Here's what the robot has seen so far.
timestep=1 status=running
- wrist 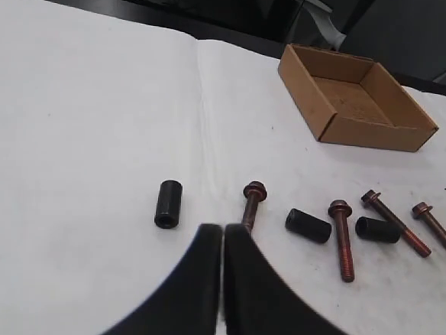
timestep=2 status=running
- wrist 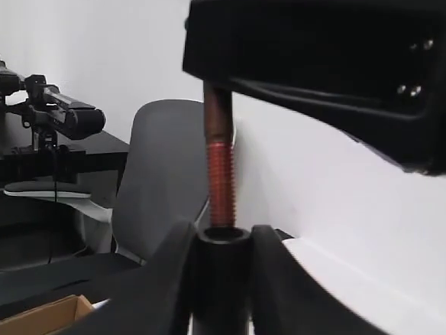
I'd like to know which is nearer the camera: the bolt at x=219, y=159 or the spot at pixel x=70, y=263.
the bolt at x=219, y=159
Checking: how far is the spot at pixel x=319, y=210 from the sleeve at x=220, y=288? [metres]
0.75 m
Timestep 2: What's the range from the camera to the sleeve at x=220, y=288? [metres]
0.11 m
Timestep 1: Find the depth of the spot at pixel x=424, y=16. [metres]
0.99 m
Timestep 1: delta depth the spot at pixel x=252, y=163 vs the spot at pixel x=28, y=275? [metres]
0.13 m
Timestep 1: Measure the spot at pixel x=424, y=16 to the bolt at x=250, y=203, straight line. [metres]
0.96 m
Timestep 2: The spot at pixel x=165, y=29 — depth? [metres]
1.19 m
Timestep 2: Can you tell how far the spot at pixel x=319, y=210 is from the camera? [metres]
0.83 m
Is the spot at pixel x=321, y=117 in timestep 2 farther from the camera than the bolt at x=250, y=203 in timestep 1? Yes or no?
no
